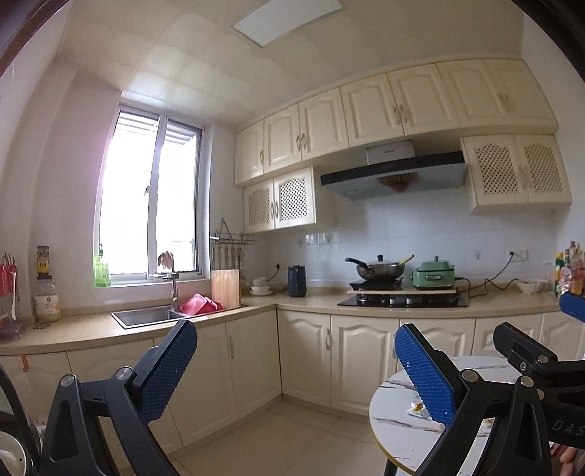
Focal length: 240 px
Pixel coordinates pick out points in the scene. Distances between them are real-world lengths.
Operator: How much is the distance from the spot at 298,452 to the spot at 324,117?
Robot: 2230 millimeters
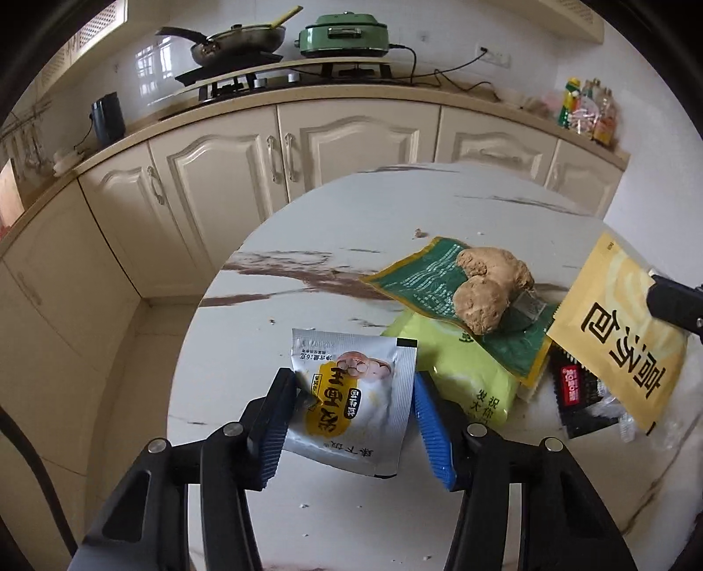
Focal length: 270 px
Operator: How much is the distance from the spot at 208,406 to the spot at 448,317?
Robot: 132 millimeters
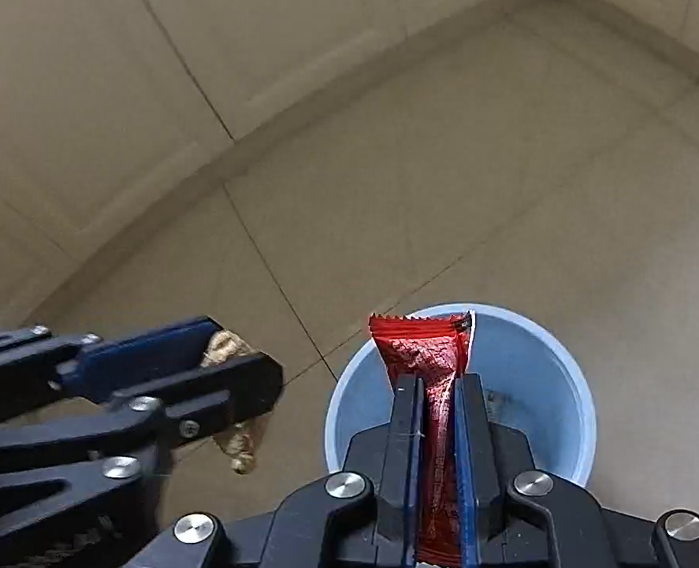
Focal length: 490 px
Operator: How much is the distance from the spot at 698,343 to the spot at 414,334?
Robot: 594 millimeters
